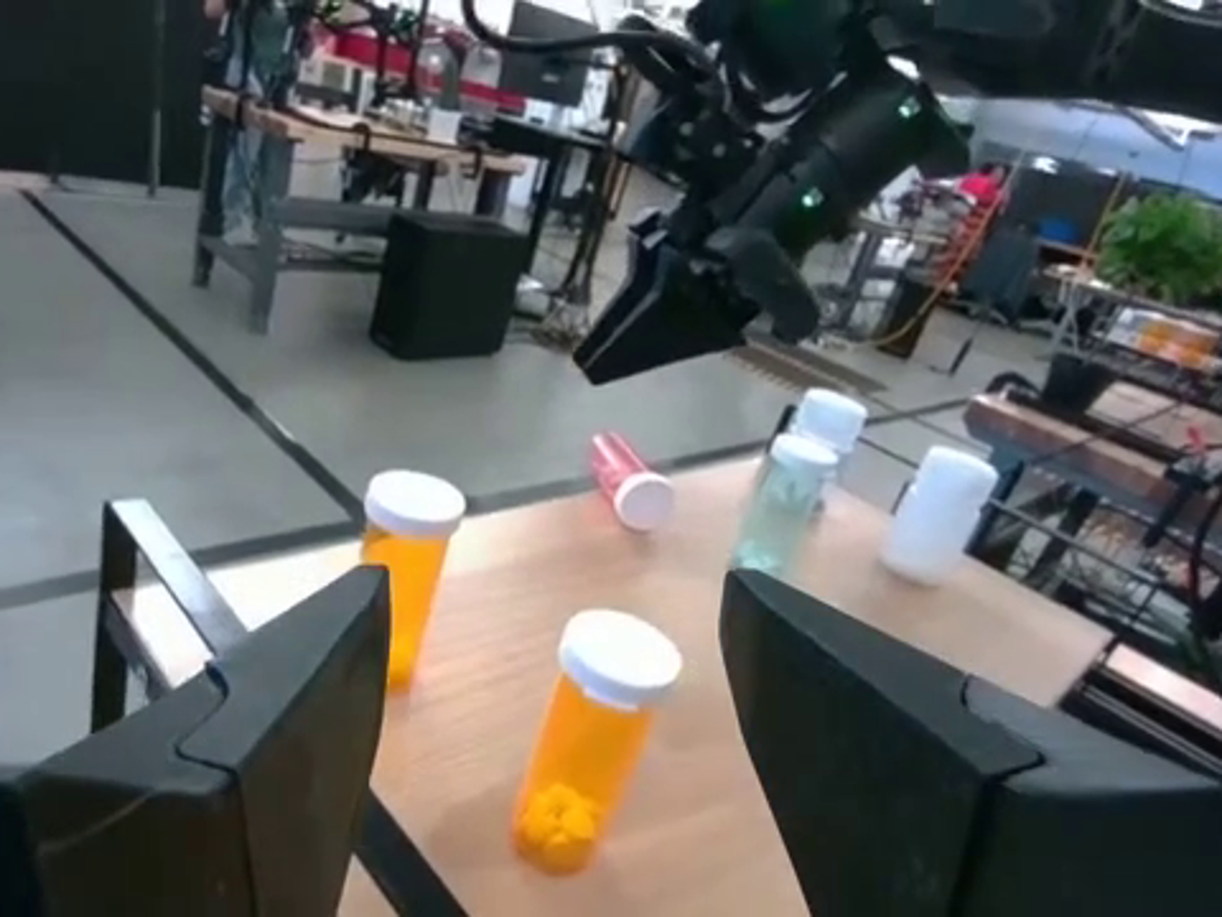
- Checking: how far is the pink bottle at (635, 487) from my camera right now?
- 39.0 cm
- From this photo, how wide is the small orange bottle at (619, 653)?
- 2.3 cm
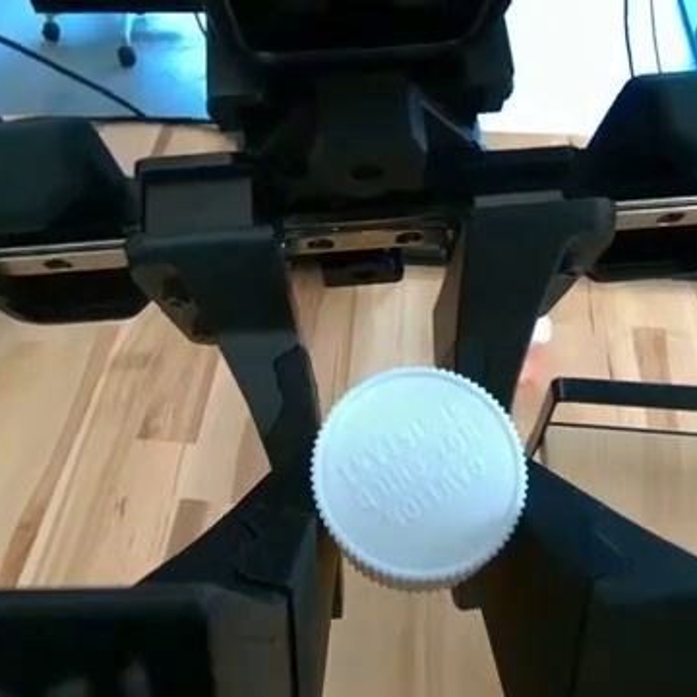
- Checking: how far is the white cap at (419, 475) from my camera right now?
- 7.8 cm
- From this photo, how wide is the white cap at (419, 475)?
- 2.6 cm
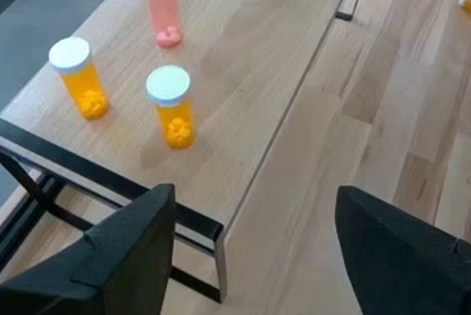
- Checking: how far is the white cap at (167, 82) from my camera right now?
- 25.1 cm
- From this photo, how wide is the orange bottle at (71, 53)?
- 2.3 cm
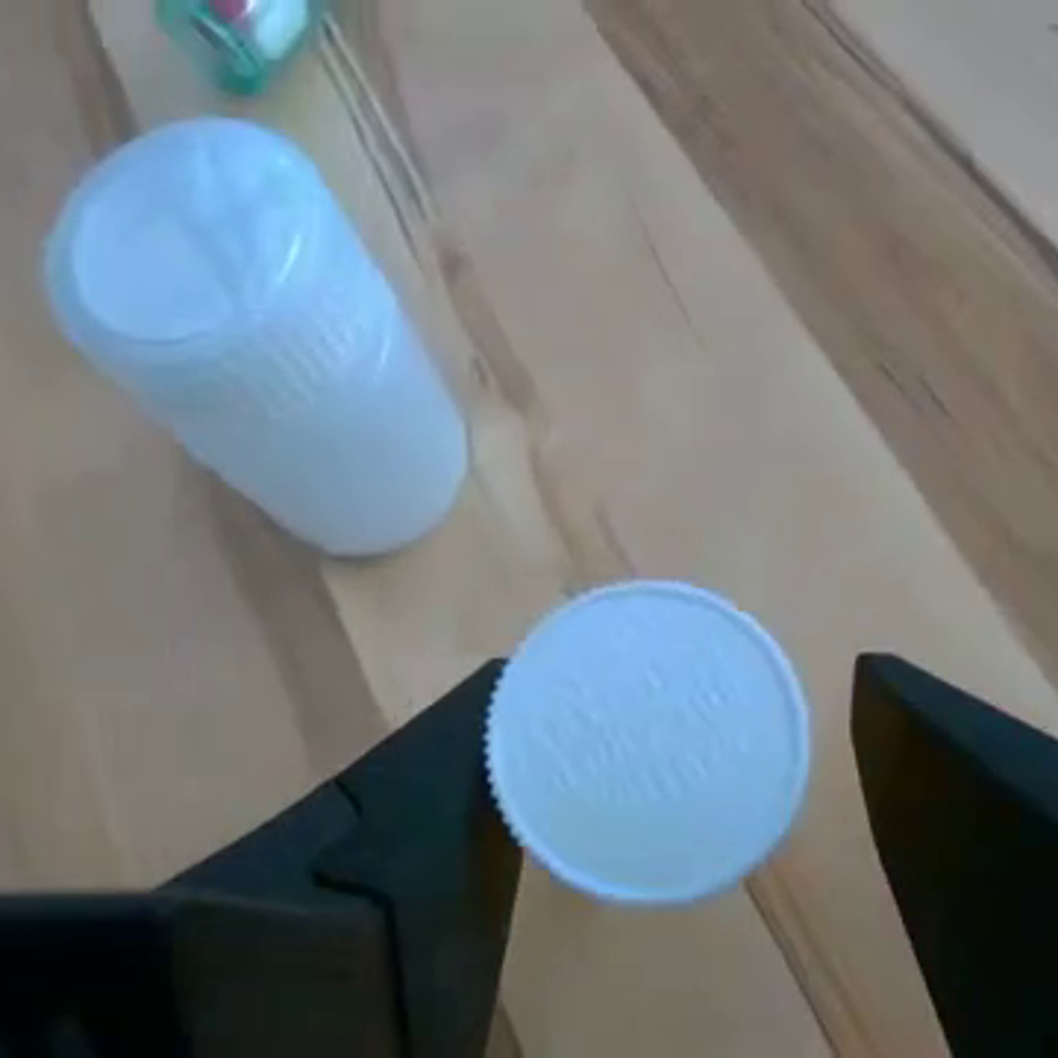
- Checking: how far is the white bottle at (221, 295) from my camera right now?
- 9.4 cm
